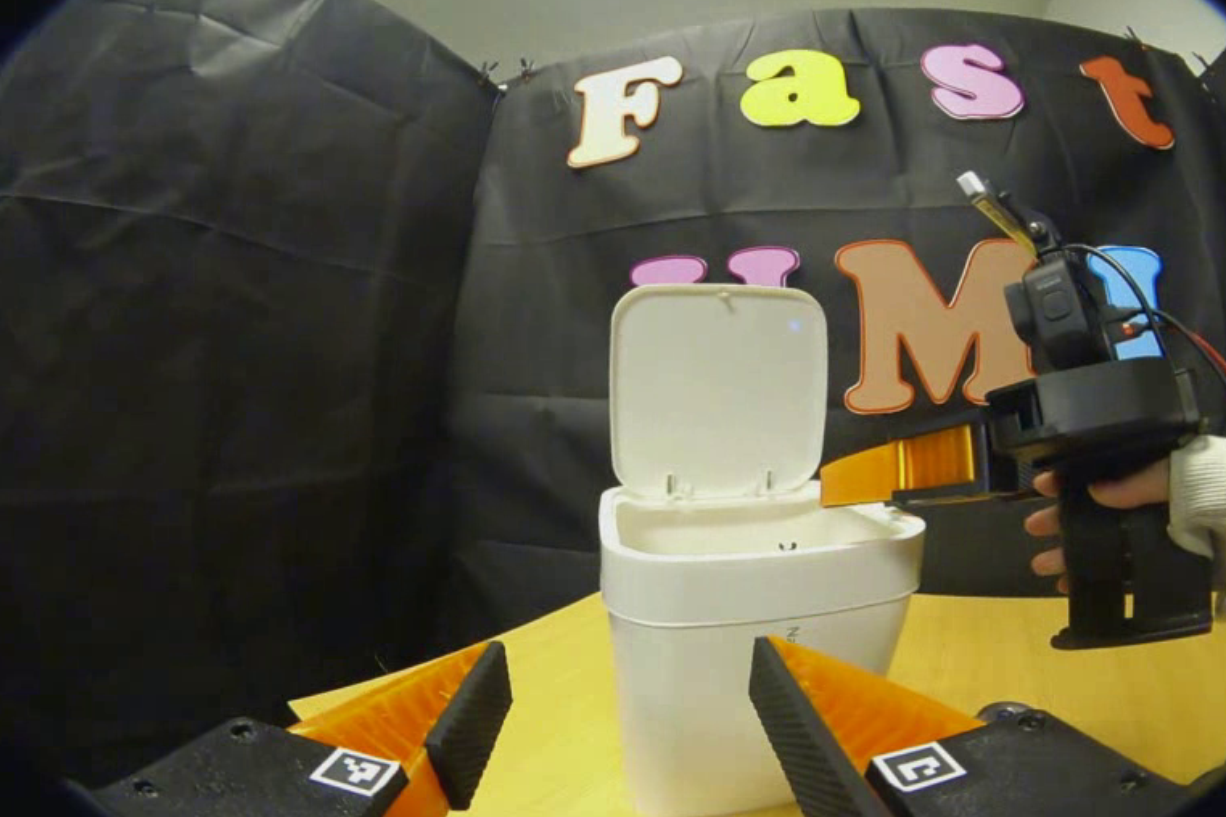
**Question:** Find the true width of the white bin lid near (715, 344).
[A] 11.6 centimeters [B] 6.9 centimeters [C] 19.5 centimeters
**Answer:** C

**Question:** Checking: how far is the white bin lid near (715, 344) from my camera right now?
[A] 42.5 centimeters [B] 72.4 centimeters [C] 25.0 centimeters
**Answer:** A

